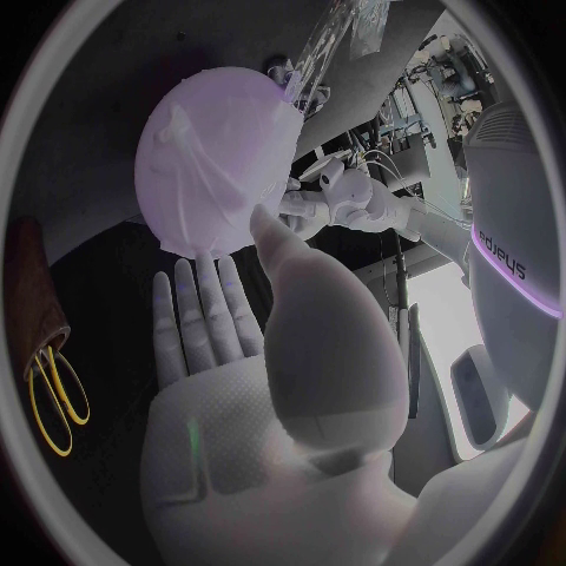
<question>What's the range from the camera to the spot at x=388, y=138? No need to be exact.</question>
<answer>71 cm</answer>
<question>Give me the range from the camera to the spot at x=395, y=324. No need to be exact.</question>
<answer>52 cm</answer>
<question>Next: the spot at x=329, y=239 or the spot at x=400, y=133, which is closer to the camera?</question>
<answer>the spot at x=400, y=133</answer>
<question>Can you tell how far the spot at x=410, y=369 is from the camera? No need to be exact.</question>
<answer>40 cm</answer>
